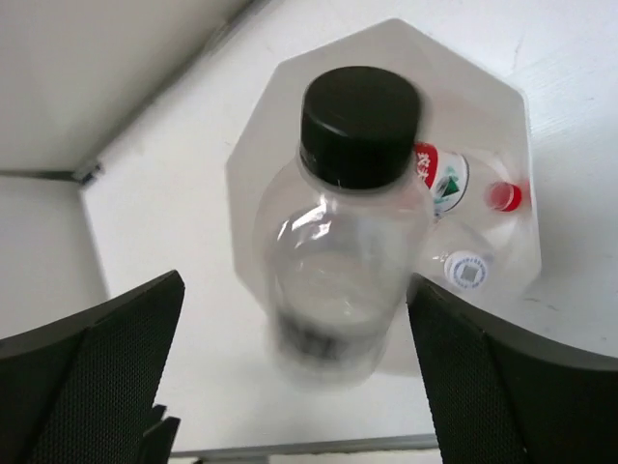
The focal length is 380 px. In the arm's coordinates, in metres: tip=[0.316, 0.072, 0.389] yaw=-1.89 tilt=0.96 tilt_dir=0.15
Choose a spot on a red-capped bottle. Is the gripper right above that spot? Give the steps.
Red-capped bottle: pixel (444, 179)
Going straight down, the gripper lands at: (430, 245)
Offset right in the picture ≈ 0.000 m
Offset up in the picture ≈ 0.059 m
Picture right, in the arm's axes = (cos(yaw), sin(yaw)) = (cos(-1.89), sin(-1.89)) = (-0.314, -0.949)
Picture up, in the arm's axes = (-sin(yaw), cos(yaw)) = (0.949, -0.314)
Move = offset right · picture right + offset up · picture up = 0.000 · (-0.314, -0.949) + 0.059 · (0.949, -0.314) = (0.056, -0.019) m
Target = tip + move = (0.316, 0.072) + (0.056, -0.019) = (0.372, 0.053) m
Distance to move = √(0.056² + (-0.019)²) = 0.059 m
Lined up (within 0.02 m)? 0.059 ≥ 0.02, so no
